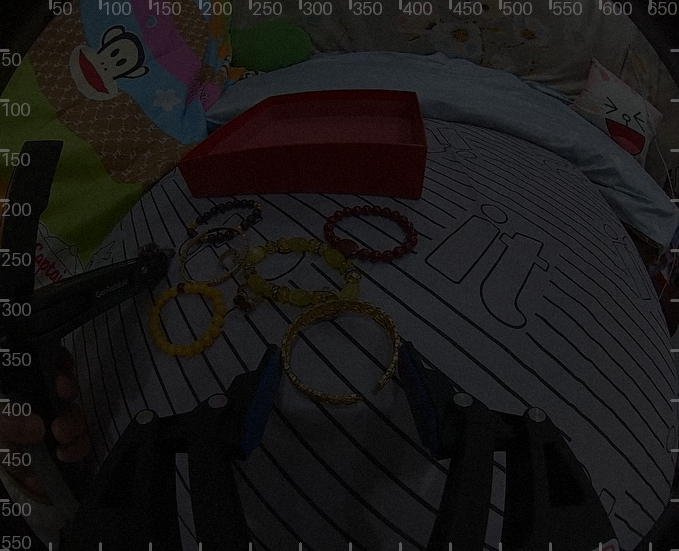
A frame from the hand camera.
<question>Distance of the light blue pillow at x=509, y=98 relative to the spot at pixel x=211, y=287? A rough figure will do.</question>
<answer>Somewhere around 714 mm.</answer>
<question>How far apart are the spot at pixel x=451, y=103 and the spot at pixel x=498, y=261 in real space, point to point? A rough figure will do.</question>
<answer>321 mm</answer>
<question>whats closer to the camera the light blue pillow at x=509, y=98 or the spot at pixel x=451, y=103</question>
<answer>The spot at pixel x=451, y=103.</answer>
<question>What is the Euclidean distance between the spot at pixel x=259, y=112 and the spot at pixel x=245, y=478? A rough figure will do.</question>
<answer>444 mm or so.</answer>
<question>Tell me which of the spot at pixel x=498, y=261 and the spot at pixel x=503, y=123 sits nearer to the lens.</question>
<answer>The spot at pixel x=498, y=261, it seems.</answer>
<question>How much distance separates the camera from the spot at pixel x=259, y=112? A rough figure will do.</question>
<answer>About 334 mm from the camera.</answer>
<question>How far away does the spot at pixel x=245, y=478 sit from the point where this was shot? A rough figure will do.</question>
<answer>About 99 mm.</answer>
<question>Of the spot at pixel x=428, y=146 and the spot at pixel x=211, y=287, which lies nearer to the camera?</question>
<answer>I'd say the spot at pixel x=211, y=287.</answer>
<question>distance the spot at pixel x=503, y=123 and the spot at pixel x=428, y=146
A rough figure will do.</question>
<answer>I'd say 186 mm.</answer>
